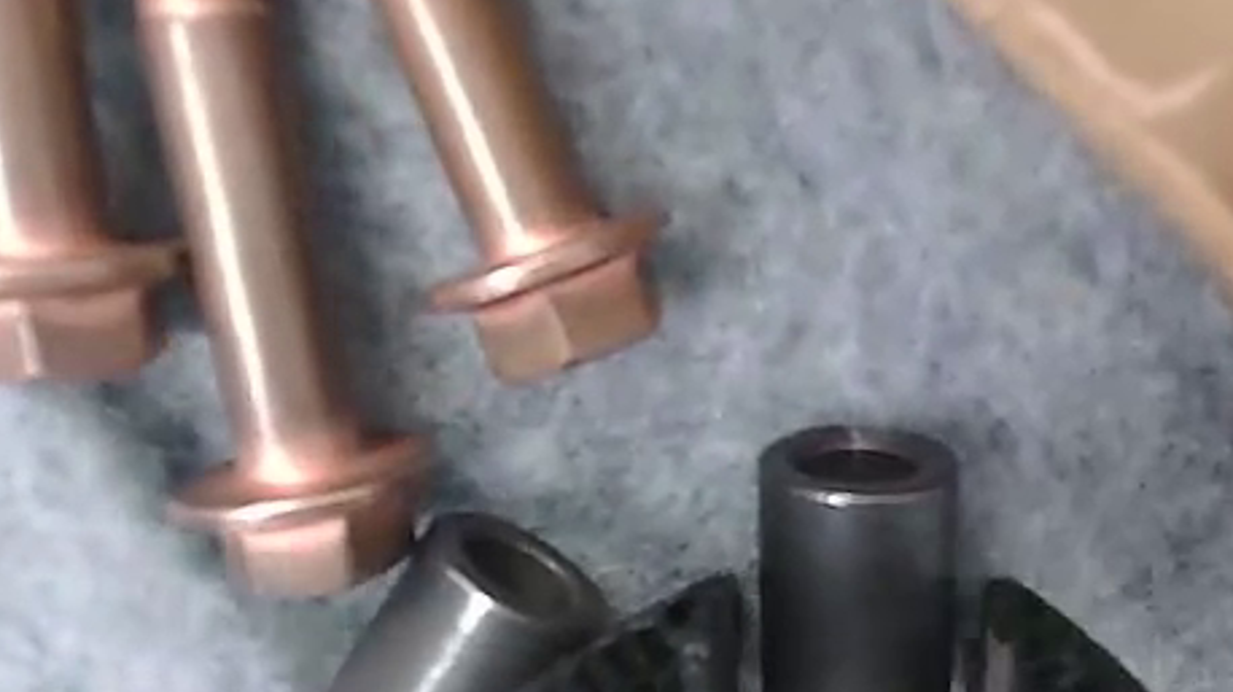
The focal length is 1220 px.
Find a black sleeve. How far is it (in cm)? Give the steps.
Pixel: (857, 626)
Opposite edges: (760, 628), (957, 628)
Span in pixels = 957 - 760 = 197 px
Actual span ~ 1.8 cm
Distance from the camera = focal length * actual span / span in pixels = 1220 * 1.8 / 197 = 11.1 cm
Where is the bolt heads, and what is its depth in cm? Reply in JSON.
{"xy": [297, 518], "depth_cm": 10.4}
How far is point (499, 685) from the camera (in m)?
0.111
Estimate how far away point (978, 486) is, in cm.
12.4
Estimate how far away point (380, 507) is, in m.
0.109
